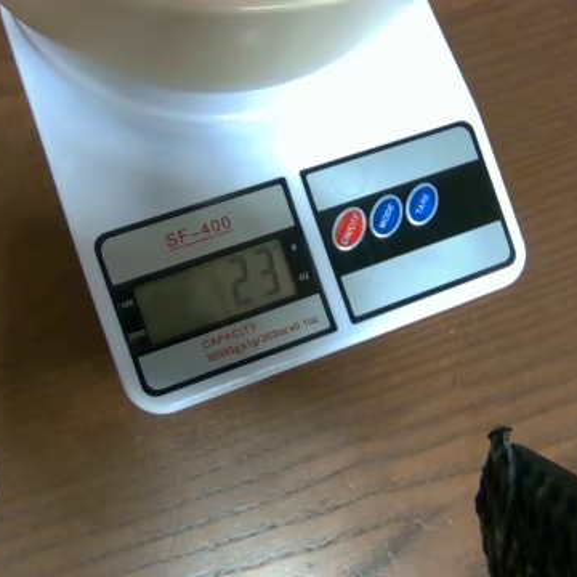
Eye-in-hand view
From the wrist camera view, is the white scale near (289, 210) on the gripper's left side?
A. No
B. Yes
A
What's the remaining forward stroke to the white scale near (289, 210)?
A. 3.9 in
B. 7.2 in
A
